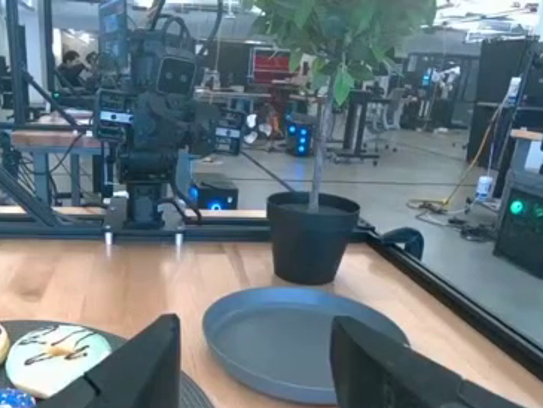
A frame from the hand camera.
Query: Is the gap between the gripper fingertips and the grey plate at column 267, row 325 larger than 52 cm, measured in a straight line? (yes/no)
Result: No.
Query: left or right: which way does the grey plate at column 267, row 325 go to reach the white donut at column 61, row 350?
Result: Left.
